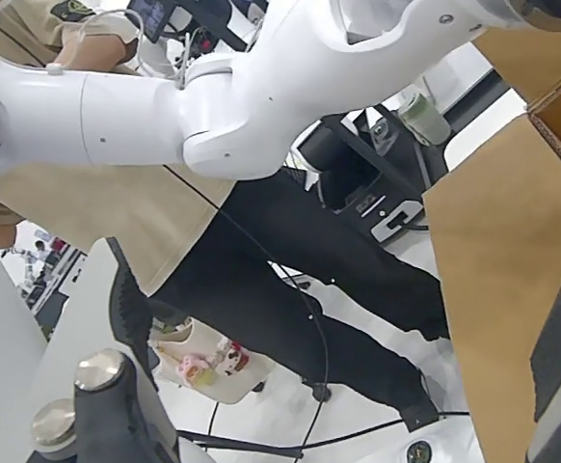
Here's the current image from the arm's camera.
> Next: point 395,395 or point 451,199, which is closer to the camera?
Point 395,395 and point 451,199 differ in depth, and the closer of them is point 451,199.
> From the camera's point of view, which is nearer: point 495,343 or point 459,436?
Of point 495,343 and point 459,436, the camera is closer to point 495,343.
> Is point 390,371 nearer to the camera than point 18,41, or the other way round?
Between point 18,41 and point 390,371, the lens is nearest to point 18,41.
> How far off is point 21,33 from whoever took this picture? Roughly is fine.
The camera depth at point 21,33 is 91 centimetres.
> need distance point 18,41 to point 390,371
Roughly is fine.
The distance from point 18,41 to point 390,371 is 105 centimetres.
